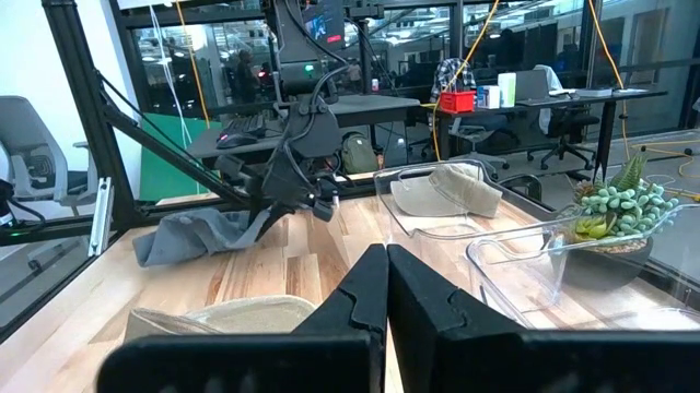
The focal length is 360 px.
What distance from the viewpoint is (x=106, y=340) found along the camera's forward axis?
1.240ft

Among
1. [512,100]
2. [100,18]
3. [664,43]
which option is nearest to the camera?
[512,100]

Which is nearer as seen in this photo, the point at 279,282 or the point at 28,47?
the point at 279,282

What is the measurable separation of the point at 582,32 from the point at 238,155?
13.036 feet

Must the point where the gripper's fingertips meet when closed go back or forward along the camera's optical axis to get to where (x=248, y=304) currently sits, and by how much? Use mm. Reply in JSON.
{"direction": "forward", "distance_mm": 225}

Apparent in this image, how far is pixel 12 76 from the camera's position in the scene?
249.9 cm

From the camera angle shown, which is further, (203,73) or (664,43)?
(664,43)

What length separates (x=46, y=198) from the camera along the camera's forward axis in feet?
8.15

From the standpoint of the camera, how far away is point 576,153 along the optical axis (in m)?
3.63

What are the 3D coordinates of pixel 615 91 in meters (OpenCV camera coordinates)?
(1.957, -0.805, 2.650)

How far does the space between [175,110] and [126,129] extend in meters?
3.40

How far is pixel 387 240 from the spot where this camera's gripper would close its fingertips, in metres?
0.45

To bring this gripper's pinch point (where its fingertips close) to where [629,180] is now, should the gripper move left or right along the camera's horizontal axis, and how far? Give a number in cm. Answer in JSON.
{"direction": "right", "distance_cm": 27.7}

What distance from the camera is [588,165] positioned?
11.453 feet

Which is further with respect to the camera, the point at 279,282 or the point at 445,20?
the point at 445,20

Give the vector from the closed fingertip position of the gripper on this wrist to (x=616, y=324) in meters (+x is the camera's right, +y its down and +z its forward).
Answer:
(0.238, 0.104, 0.226)

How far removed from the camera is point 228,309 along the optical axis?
12.89 inches

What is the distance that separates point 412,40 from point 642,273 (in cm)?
398.6

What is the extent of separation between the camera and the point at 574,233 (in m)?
0.37

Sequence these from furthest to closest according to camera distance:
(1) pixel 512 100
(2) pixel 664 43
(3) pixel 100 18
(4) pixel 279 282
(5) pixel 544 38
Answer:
(2) pixel 664 43, (5) pixel 544 38, (3) pixel 100 18, (1) pixel 512 100, (4) pixel 279 282

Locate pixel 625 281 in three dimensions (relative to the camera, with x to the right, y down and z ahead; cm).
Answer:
(28.2, 8.8, 36.8)

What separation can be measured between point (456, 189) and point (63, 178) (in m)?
2.98

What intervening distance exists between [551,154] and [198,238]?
4.05m

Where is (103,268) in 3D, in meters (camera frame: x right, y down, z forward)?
(-0.393, 0.110, 0.544)

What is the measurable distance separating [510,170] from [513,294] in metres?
3.60

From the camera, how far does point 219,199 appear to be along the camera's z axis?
74.6cm

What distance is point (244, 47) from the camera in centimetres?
357.5
